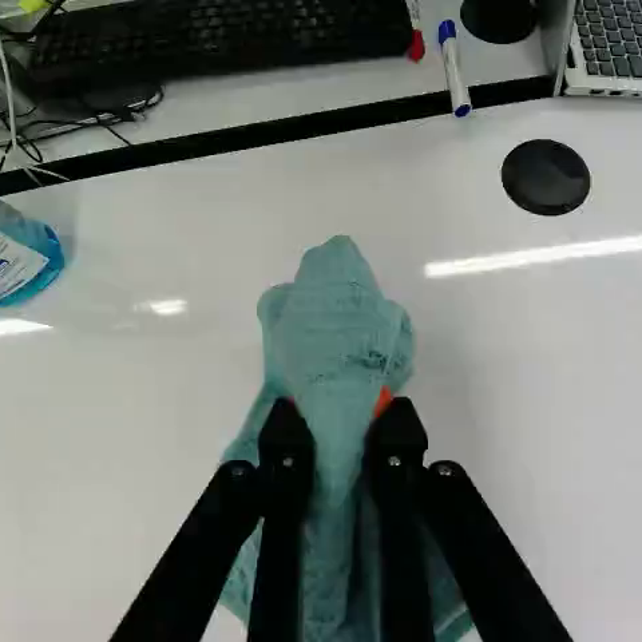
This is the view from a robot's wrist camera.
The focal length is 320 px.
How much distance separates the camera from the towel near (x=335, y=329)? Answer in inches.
5.6 inches from the camera.
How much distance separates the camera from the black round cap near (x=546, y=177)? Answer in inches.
13.1 inches from the camera.
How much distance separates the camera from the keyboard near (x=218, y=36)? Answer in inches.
13.6 inches from the camera.
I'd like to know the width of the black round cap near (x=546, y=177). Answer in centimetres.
Approximately 9.2 centimetres.
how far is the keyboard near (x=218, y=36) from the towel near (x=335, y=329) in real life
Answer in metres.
Just about 0.406 metres.
